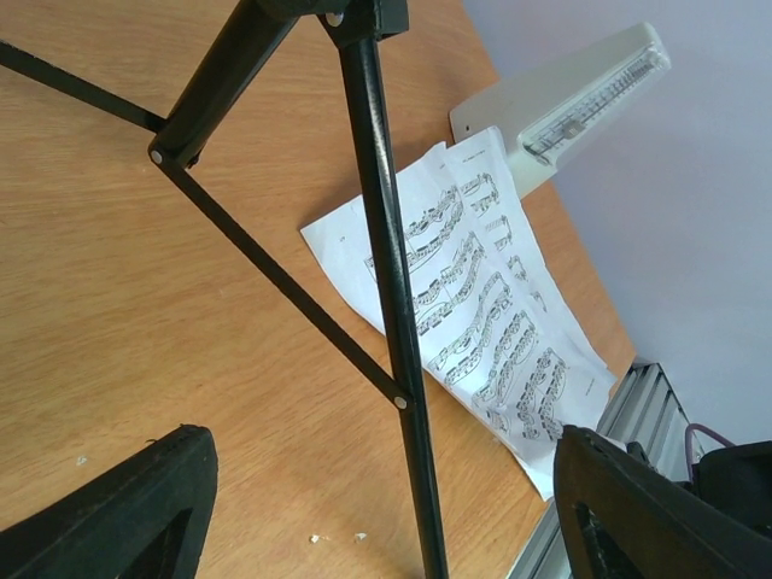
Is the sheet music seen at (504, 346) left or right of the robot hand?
right

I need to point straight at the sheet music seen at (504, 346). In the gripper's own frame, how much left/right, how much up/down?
right: 105 millimeters, down: 164 millimeters

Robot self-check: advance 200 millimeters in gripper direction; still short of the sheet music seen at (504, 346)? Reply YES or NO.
YES

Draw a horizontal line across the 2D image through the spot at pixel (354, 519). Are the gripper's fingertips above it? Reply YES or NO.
YES

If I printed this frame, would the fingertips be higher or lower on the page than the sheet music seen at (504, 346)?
lower

